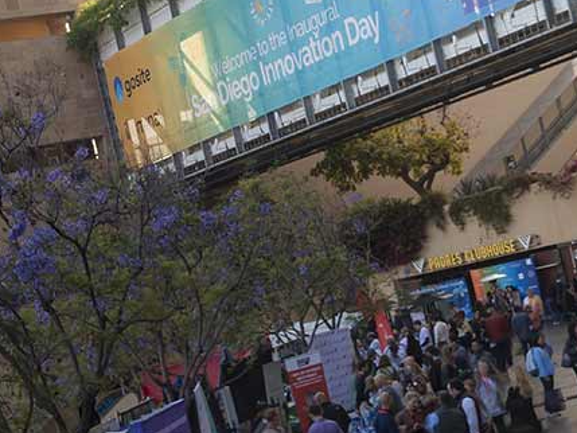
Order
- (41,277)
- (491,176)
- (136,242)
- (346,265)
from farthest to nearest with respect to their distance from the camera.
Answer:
(491,176) → (346,265) → (136,242) → (41,277)

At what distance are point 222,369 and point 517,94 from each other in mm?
18837

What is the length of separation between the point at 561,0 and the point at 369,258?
11628 millimetres

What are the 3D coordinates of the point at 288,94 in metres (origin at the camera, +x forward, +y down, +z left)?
(40.74, -3.50, 0.00)

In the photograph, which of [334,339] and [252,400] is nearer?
[334,339]

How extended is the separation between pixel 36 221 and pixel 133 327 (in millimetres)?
2360

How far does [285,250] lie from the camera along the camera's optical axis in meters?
33.4

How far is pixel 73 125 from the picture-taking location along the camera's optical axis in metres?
49.1

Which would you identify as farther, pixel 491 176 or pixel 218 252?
pixel 491 176

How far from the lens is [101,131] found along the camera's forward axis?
49.8 m

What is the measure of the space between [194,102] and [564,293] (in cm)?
1404

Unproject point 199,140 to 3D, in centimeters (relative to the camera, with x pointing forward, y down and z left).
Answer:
(4498, -241, 281)

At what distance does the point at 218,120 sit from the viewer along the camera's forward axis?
43797 mm

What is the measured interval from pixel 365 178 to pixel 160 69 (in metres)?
7.55

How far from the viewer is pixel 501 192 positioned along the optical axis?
139ft

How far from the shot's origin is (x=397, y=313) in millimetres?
40533

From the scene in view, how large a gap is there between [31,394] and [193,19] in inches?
1153

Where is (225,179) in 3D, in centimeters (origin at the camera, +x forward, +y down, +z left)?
(4612, -120, 205)

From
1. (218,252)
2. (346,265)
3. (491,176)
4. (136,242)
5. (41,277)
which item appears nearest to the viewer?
(41,277)

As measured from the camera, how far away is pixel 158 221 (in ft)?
75.6

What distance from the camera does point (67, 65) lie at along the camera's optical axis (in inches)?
1952

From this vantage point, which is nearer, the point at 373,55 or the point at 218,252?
the point at 218,252

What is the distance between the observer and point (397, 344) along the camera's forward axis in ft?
104
